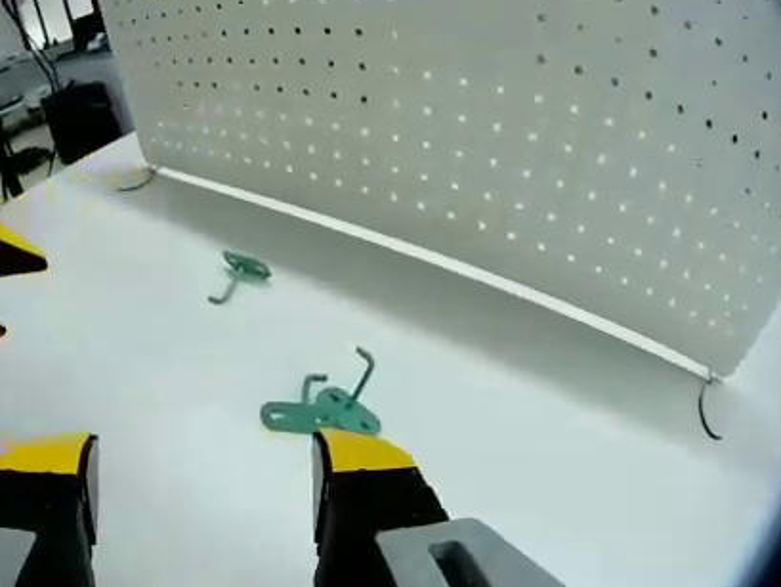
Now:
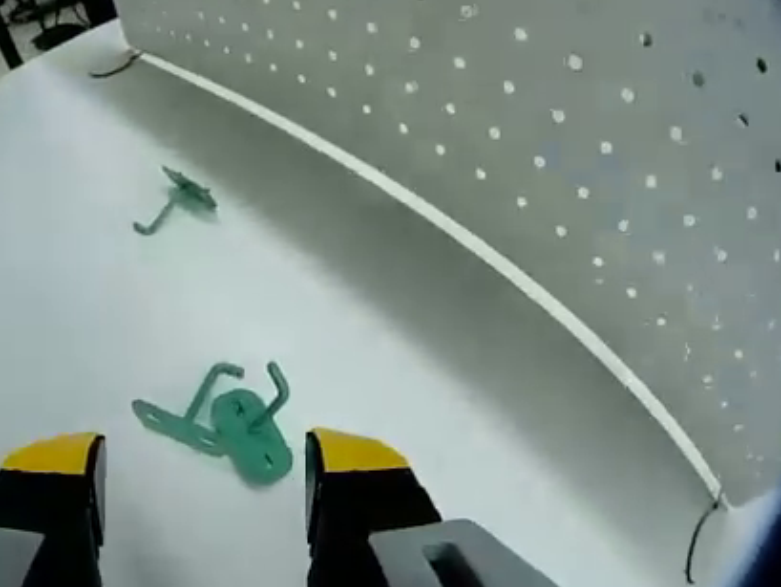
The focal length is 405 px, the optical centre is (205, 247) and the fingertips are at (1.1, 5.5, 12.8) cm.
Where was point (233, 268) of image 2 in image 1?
[298, 315]
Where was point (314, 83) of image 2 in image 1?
[325, 178]
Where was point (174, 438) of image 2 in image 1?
[292, 431]
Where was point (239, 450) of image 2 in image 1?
[344, 421]
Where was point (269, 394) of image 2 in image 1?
[354, 379]
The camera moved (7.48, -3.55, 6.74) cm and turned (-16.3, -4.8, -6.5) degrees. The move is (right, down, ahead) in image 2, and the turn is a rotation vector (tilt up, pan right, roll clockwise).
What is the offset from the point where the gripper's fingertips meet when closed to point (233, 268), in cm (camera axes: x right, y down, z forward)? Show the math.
In image 1: (298, 315)
Lens distortion: small
With the camera's turn undone = (298, 315) rotated by (16.3, 4.8, 6.5) degrees = (332, 212)
Disparity in x = 332 - 233 = 99 px
Pixels from centre = 332 - 205 = 127 px
Depth = (focal length · move right - pixels from centre · move ahead) / disparity = (405 · 7.48 - 127 · 6.74) / 99 = (3029.4 - 855.98) / 99 = 2173.42 / 99 = 22.0 cm
Right of the camera = (x - centre x) · depth / focal length = (233 - 205) · 22.0 / 405 = 1.5 cm
Down from the camera = (y - centre y) · depth / focal length = (268 - 247) · 22.0 / 405 = 1.1 cm
From the fingertips = (right, down, depth) - fingertips = (1.5, 1.1, 22.0) - (1.1, 5.5, 12.8) = (0.4, -4.4, 9.2) cm
Would the fingertips close on that exact spot? no
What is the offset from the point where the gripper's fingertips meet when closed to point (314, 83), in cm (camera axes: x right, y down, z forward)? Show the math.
In image 1: (325, 178)
Lens distortion: significant, but it mostly cancels in the depth
With the camera's turn undone = (325, 178) rotated by (16.3, 4.8, 6.5) degrees = (391, 64)
Disparity in x = 391 - 314 = 77 px
Pixels from centre = 391 - 205 = 186 px
Depth = (focal length · move right - pixels from centre · move ahead) / disparity = (405 · 7.48 - 186 · 6.74) / 77 = (3029.4 - 1253.64) / 77 = 1775.76 / 77 = 23.1 cm
Right of the camera ≈ 6.8 cm
Down from the camera ≈ -10.3 cm
From the fingertips = (right, down, depth) - fingertips = (6.8, -10.3, 23.1) - (1.1, 5.5, 12.8) = (5.7, -15.8, 10.3) cm
Would the fingertips close on that exact spot? no
